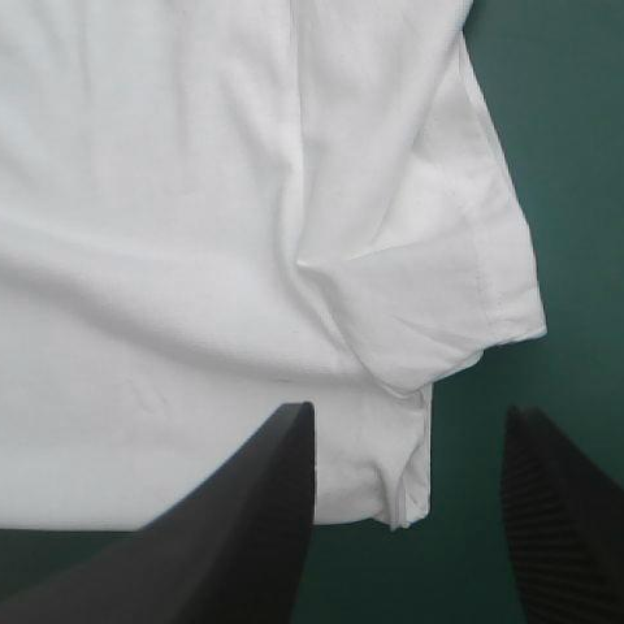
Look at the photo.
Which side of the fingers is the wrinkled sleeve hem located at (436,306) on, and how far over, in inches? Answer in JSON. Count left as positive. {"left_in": -0.5}
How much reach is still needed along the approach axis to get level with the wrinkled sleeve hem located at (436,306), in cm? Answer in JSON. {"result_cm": 12.4}
